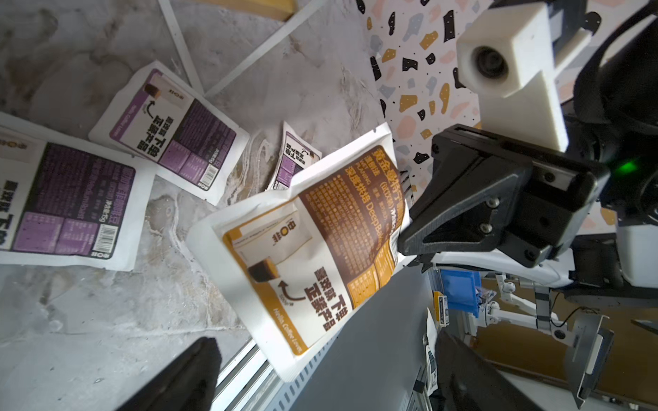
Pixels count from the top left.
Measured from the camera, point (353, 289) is 128mm away.
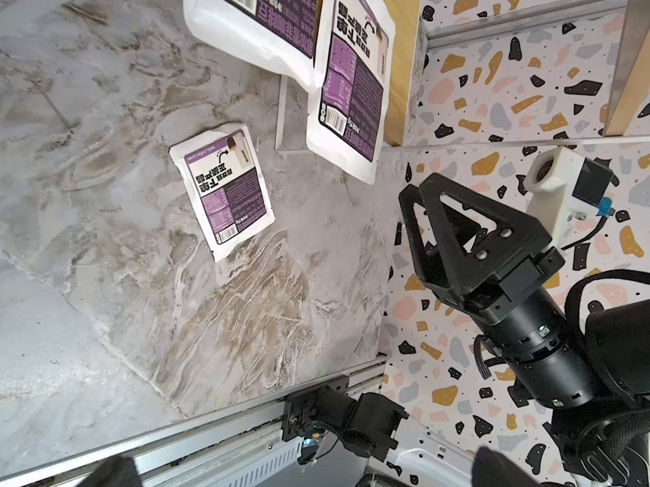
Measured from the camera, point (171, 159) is 327mm away.
